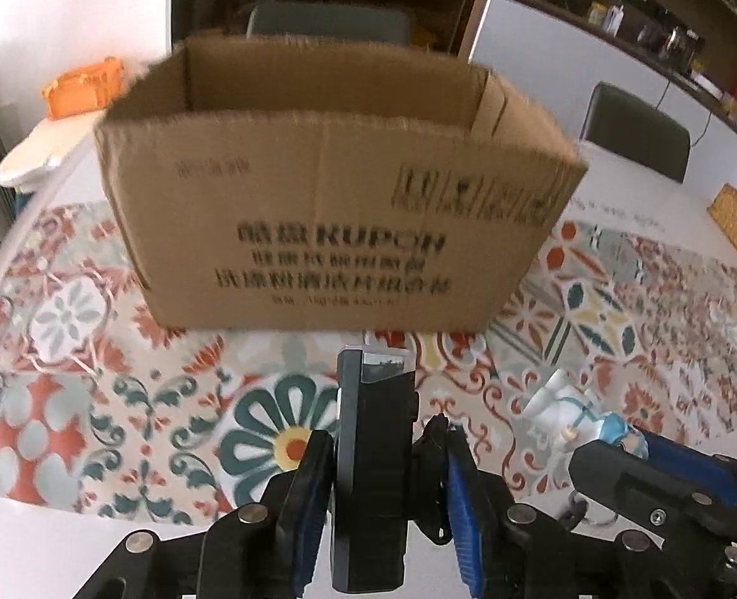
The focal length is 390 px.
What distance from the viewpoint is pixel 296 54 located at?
0.24 meters

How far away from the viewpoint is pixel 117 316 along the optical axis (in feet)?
0.79

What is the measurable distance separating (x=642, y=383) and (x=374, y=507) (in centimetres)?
30.1

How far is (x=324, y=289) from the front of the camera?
0.22 meters

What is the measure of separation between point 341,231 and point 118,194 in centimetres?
11.2

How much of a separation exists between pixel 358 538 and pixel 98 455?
181 millimetres

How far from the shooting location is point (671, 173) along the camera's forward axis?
27.95 inches

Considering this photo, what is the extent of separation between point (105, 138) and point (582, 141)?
792mm

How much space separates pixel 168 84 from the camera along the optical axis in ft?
0.66

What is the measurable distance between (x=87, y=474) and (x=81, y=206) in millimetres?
282

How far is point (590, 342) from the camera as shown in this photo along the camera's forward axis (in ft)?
0.96

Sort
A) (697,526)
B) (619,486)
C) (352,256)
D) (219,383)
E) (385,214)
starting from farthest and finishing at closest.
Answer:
(219,383), (352,256), (385,214), (619,486), (697,526)

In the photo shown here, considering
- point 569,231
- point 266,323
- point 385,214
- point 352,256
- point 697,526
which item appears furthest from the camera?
point 569,231

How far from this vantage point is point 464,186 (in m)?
0.17

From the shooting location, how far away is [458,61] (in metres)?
0.25

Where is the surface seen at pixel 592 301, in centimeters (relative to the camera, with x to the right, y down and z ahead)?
(21.5, -0.3, 33.0)

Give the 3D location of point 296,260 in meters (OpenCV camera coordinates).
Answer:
(-0.038, -0.021, 0.202)

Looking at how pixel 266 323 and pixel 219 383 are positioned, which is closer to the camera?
pixel 219 383

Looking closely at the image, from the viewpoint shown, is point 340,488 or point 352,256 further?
point 352,256

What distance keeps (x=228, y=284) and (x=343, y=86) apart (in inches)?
6.64

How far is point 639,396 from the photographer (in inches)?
10.47

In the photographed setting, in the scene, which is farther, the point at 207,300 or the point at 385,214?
the point at 207,300

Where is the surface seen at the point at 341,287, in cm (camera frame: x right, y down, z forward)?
(-1.6, -0.7, 22.3)
